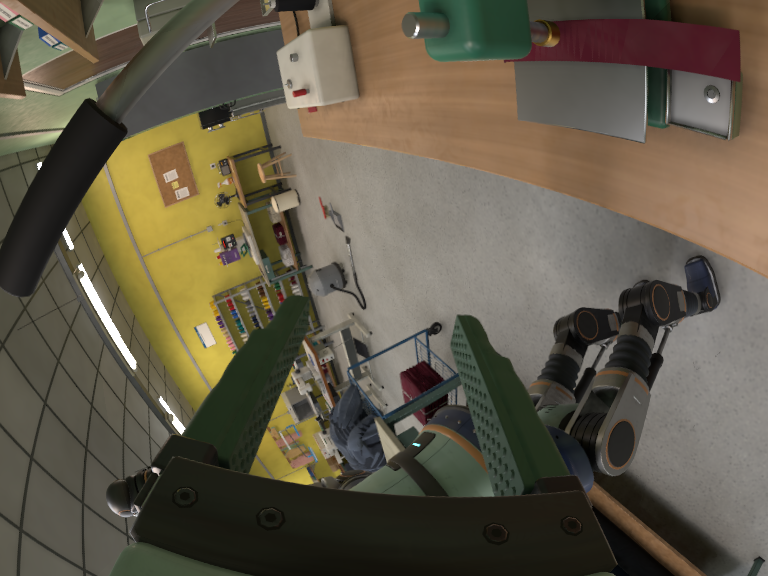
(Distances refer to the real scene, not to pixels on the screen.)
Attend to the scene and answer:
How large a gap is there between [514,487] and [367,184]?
2.993 metres

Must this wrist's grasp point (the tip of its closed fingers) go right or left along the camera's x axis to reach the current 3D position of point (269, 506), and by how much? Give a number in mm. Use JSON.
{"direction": "left", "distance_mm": 18}

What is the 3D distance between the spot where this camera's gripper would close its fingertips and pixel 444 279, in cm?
232.4

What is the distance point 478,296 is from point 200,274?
5102 mm

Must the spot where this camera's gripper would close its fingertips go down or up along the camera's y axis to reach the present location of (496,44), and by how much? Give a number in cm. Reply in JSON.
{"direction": "up", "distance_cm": 16.7}

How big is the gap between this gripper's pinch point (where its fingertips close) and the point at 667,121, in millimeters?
282

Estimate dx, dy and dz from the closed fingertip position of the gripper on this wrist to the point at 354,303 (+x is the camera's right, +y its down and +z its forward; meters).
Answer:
(-0.371, 0.180, 4.430)

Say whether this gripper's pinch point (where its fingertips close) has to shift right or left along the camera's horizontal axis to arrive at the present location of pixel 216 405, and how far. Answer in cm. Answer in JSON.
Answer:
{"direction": "left", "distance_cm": 4.2}

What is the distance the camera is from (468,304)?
90.81 inches

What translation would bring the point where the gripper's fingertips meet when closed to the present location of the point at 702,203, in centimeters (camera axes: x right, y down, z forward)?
(31.2, -9.8, 8.7)

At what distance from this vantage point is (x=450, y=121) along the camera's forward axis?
0.543 metres

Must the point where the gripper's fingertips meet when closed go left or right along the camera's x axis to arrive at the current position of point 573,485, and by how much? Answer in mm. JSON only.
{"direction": "right", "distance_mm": 46}

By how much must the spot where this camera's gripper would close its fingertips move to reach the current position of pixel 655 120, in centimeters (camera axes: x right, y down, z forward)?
(25.3, -17.1, 8.1)

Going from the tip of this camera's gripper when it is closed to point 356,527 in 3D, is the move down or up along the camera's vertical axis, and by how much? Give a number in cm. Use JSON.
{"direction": "down", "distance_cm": 2.2}

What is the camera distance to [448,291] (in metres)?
2.468

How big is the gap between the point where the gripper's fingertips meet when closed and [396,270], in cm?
292.7

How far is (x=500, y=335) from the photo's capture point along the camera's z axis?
211.5 cm

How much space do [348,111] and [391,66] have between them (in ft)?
0.820

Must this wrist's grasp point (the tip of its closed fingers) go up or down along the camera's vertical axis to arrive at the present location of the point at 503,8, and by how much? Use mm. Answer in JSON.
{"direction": "up", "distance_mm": 192}

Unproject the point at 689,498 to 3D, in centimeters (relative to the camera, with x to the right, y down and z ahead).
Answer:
(144.2, 99.3, 108.7)
